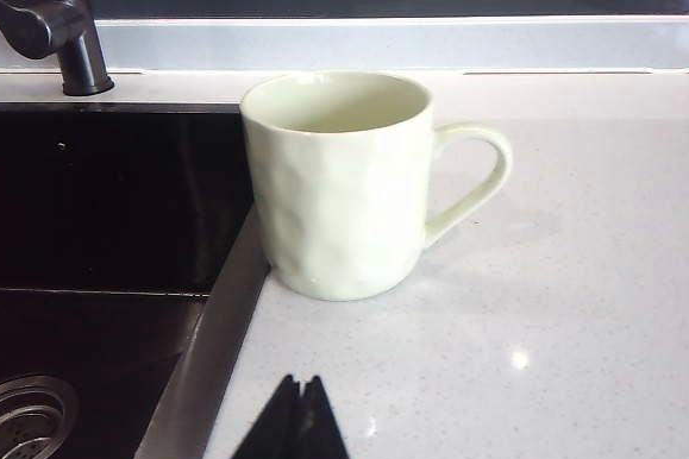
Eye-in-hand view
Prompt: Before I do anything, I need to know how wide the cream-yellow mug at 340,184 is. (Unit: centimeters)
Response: 12.7 cm

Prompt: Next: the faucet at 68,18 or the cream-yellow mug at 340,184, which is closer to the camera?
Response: The cream-yellow mug

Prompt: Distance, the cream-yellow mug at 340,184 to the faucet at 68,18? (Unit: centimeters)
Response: 40.6 cm

